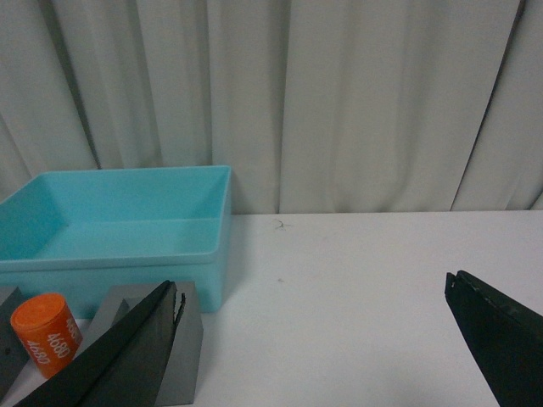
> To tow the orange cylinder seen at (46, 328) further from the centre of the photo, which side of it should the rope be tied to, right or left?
Left.
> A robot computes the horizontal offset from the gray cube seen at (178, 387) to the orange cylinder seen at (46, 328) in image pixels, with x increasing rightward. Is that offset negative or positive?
Negative.
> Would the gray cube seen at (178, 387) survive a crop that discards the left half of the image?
No.
